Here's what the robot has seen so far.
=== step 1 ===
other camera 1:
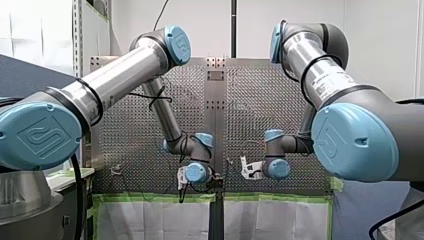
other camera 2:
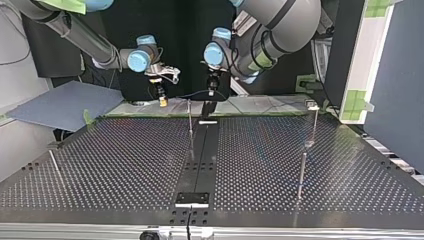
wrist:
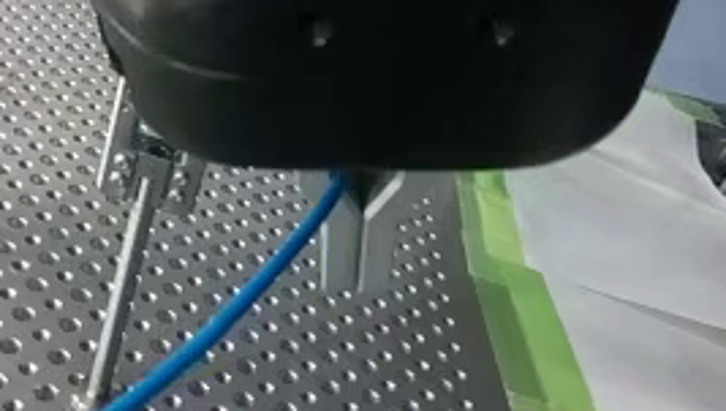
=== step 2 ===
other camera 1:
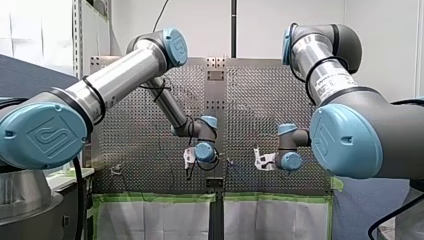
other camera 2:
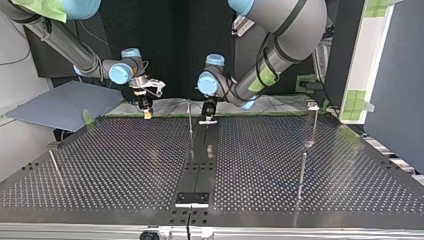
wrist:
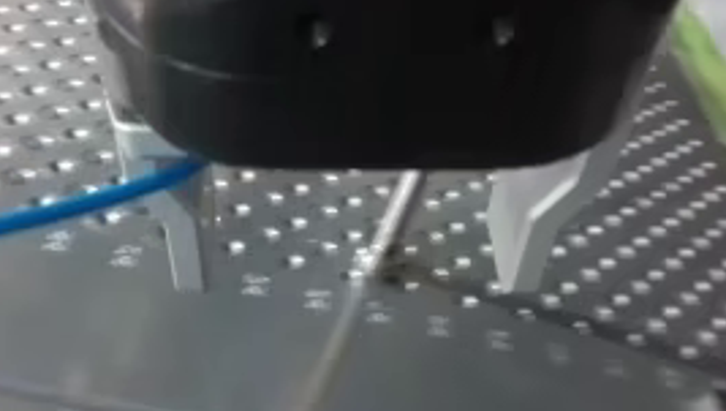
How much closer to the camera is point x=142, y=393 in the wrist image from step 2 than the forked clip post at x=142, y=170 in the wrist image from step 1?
5.7 centimetres.
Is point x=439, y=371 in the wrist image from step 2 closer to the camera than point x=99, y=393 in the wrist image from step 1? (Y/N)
Y.
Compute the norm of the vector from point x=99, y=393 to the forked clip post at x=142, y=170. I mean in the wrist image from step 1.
About 10.6 centimetres.
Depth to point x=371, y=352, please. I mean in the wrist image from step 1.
About 40.9 centimetres.
